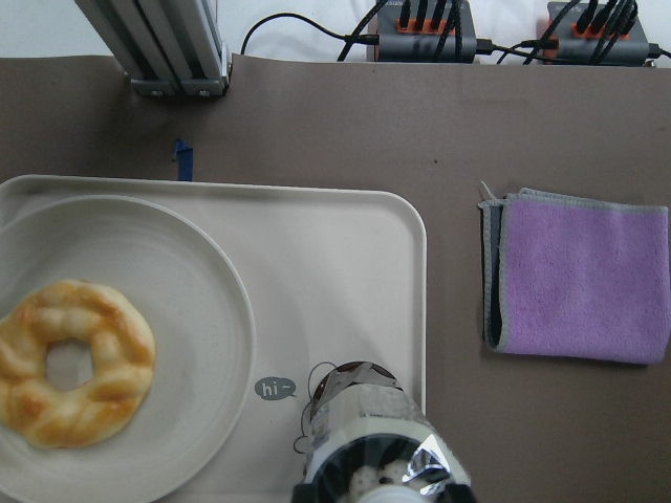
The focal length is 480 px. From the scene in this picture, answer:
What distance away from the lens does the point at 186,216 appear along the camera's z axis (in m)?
0.345

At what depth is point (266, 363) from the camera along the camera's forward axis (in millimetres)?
340

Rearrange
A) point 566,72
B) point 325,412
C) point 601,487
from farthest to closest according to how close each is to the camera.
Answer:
1. point 566,72
2. point 601,487
3. point 325,412

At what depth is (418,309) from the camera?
1.156 ft

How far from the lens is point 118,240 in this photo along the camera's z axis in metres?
0.332

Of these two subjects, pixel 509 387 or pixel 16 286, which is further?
pixel 509 387

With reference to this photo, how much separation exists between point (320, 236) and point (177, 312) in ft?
0.369

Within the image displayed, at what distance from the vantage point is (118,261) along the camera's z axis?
33.2 centimetres

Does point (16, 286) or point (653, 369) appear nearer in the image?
point (16, 286)

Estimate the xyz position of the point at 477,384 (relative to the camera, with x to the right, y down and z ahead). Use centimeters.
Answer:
(10.2, 9.7, 35.1)

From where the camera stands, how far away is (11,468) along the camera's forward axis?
0.302 m

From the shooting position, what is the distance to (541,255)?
354 millimetres

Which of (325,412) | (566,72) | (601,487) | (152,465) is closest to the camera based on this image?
(325,412)

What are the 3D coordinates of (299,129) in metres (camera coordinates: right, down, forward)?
(-0.028, -0.090, 0.361)

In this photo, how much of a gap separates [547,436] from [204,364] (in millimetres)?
250

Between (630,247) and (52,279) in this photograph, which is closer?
(52,279)

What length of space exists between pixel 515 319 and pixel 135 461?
10.78 inches

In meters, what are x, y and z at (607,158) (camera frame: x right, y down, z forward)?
(0.212, -0.071, 0.379)

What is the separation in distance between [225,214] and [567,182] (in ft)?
0.854

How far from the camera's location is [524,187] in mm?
371

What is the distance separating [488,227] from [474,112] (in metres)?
0.091

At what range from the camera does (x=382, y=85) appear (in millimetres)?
371

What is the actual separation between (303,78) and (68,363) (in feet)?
0.851
